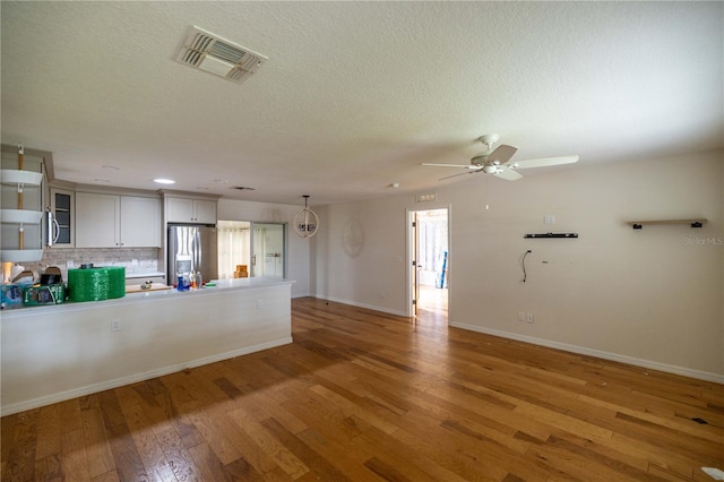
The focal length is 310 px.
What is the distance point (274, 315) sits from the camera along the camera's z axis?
4418 millimetres

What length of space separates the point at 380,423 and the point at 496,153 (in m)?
2.37

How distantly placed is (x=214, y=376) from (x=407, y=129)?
3.22 metres

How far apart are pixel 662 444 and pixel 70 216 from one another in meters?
7.49

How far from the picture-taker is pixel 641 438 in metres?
2.36

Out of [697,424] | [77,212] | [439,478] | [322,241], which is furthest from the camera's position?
[322,241]

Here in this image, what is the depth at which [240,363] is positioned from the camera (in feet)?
12.4

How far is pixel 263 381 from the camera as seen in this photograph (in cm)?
329

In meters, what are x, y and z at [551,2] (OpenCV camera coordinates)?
(0.76, -0.96, 1.26)

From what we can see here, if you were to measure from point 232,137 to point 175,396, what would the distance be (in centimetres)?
247

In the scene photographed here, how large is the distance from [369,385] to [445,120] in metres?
2.59

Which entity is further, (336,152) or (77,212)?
(77,212)

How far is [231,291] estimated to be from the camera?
4.00m

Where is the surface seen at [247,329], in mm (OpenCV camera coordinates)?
(-1520, 1176, 4156)

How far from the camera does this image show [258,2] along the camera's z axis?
1.25m

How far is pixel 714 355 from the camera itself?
3.32 meters

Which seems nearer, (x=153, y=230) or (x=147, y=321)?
(x=147, y=321)

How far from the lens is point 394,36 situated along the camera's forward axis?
1450 millimetres

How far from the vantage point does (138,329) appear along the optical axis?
3.33 meters

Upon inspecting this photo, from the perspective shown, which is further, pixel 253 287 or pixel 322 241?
pixel 322 241

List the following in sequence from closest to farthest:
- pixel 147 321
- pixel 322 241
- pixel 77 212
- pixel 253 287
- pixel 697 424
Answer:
pixel 697 424 → pixel 147 321 → pixel 253 287 → pixel 77 212 → pixel 322 241

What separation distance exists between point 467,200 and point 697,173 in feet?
8.58

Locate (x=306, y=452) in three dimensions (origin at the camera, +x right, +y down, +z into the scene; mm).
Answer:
(-391, 1474, 2193)
